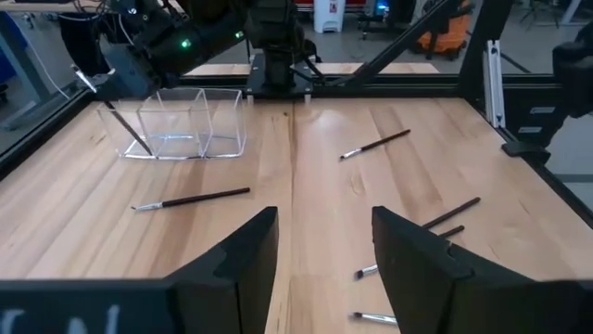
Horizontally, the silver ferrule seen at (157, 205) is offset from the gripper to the left.
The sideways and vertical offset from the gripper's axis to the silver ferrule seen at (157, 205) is 0.18m left and 0.11m down.
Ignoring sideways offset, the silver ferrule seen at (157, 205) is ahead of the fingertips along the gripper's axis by 0.23m.
